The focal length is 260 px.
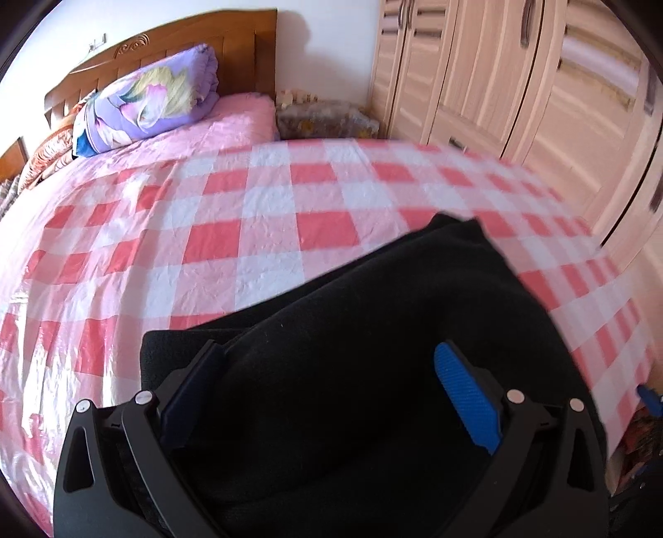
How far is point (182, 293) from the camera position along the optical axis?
7.46 inches

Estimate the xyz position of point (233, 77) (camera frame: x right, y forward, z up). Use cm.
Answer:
(-53.7, 102.4, 107.9)

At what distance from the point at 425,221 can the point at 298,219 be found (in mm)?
141

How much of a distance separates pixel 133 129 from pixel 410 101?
4.027 ft

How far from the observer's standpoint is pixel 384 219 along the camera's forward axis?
0.878 feet

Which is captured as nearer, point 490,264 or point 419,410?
point 419,410

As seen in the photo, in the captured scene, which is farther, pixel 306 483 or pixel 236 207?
pixel 236 207

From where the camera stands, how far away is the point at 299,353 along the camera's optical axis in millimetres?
101

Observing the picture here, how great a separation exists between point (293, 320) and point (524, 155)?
76.3cm

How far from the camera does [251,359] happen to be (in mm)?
100

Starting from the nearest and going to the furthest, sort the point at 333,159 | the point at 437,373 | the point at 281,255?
1. the point at 437,373
2. the point at 281,255
3. the point at 333,159

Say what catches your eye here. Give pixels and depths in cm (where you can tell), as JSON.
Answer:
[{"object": "cluttered bedside stand", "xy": [323, 119], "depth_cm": 115.7}, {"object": "black pants", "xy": [352, 310], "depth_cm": 11.8}, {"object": "pink-and-white checked bedsheet", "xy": [264, 206], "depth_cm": 26.7}, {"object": "wooden headboard", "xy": [208, 38]}, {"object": "rolled purple floral quilt", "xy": [153, 100], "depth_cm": 62.0}]

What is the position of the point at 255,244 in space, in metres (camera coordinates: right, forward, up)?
(-0.070, 0.230, 0.026)

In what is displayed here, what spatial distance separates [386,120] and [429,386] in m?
1.497

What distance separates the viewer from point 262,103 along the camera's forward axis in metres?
0.993

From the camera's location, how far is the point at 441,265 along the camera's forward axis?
15.3 cm

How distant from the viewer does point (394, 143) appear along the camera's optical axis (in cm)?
41.4

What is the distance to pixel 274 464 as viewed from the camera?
0.263 feet
